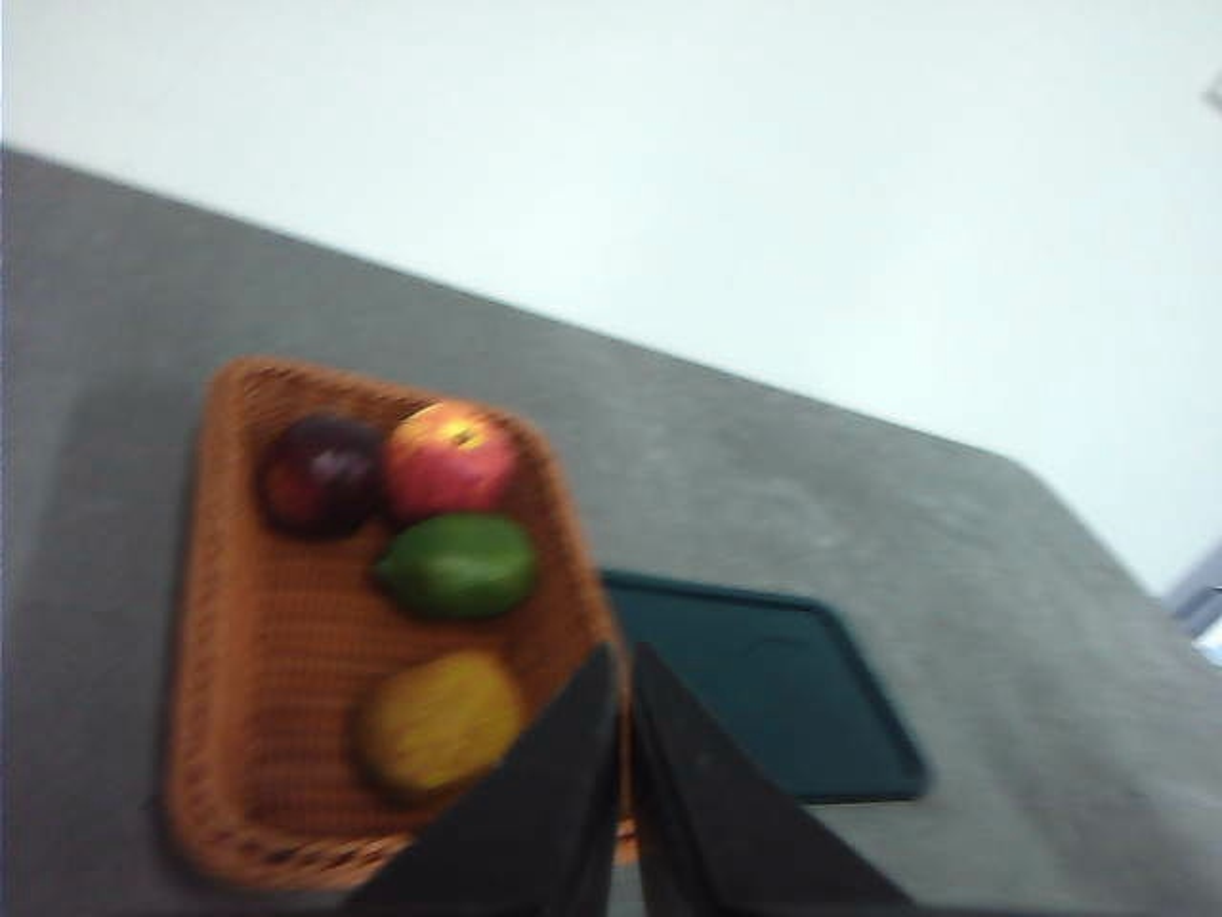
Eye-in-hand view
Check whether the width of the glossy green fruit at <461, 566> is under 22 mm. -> no
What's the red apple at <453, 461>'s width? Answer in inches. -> about 2.9 in
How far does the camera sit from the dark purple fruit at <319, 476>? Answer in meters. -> about 0.433 m
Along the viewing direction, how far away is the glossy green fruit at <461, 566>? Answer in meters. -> about 0.434 m
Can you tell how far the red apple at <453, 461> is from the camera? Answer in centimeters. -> about 46.5 cm
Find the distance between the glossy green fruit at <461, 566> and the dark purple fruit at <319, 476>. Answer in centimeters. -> about 8.3 cm
